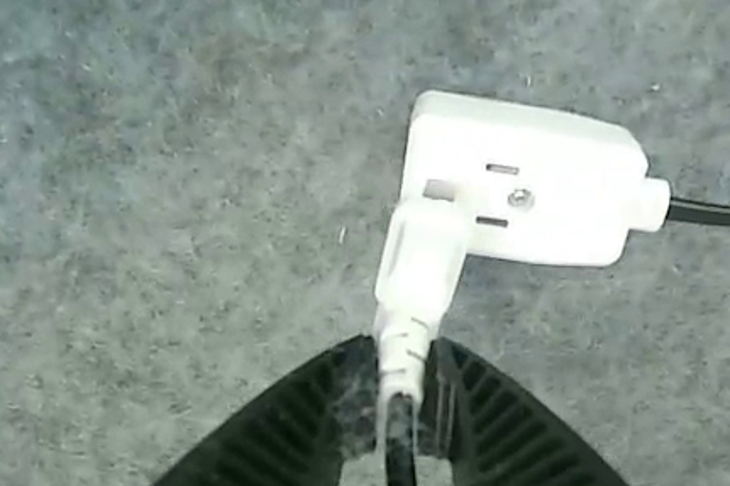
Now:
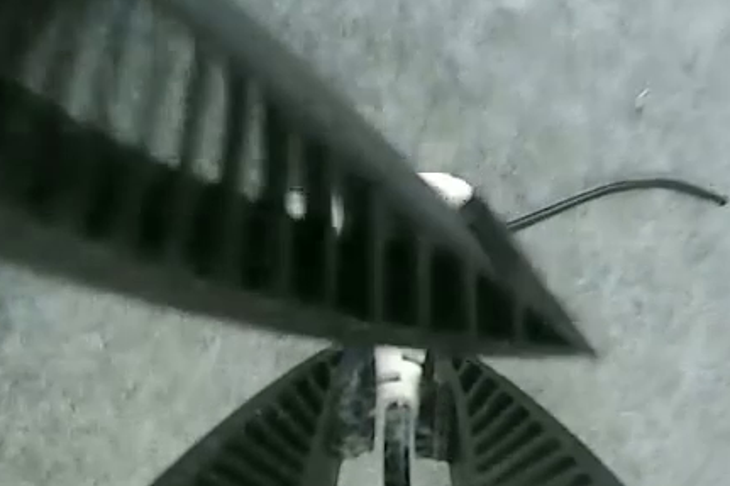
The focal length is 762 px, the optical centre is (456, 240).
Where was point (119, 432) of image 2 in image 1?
[205, 355]
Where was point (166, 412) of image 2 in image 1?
[263, 347]
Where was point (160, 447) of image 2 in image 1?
[251, 385]
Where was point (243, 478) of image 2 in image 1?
on the gripper
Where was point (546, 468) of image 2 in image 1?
on the gripper
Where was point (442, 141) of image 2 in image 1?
[729, 55]
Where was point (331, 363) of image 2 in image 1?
on the gripper
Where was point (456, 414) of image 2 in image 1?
on the gripper
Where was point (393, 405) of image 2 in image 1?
moved
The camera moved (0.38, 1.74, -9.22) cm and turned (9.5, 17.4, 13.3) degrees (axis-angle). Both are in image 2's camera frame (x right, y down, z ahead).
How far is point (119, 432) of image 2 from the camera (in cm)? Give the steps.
Same point in image 1: (205, 355)
Lens distortion: small
Corrected for the turn = (205, 355) rotated by (-9.5, -17.4, -13.3) degrees = (-50, 619)
Shift in y = 619 - 432 = 187 px
Pixels from centre = 619 - 240 = 379 px
Depth = (focal length * move down - pixels from centre * move ahead) / shift = (762 * 1.74 - 379 * (-9.22)) / 187 = (1325.88 - (-3494.38)) / 187 = 4820.26 / 187 = 25.8 cm
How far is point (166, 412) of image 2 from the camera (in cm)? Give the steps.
Same point in image 1: (263, 347)
Lens distortion: small
Corrected for the turn = (263, 347) rotated by (-9.5, -17.4, -13.3) degrees = (26, 584)
Shift in y = 584 - 412 = 172 px
Pixels from centre = 584 - 240 = 344 px
Depth = (focal length * move down - pixels from centre * move ahead) / shift = (762 * 1.74 - 344 * (-9.22)) / 172 = (1325.88 - (-3171.68)) / 172 = 4497.56 / 172 = 26.1 cm
